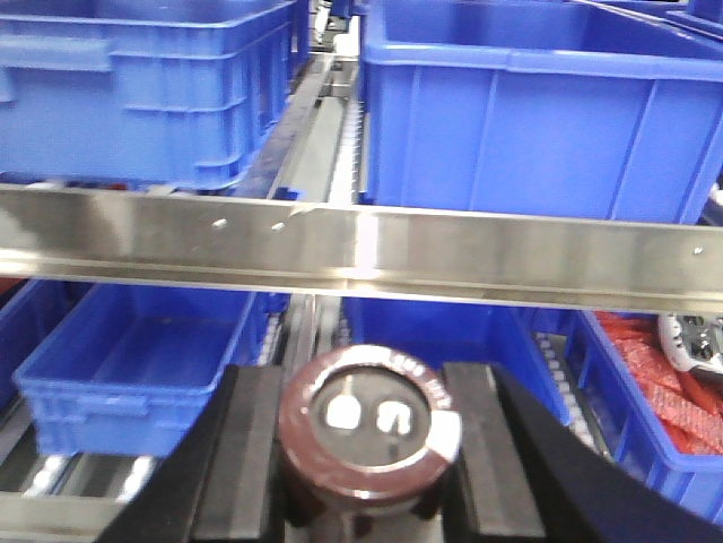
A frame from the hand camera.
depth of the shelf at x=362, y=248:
56.0 cm
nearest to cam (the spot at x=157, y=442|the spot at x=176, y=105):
the spot at x=176, y=105
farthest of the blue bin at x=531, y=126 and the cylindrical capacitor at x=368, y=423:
the blue bin
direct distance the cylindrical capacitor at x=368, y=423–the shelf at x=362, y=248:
47.0 cm
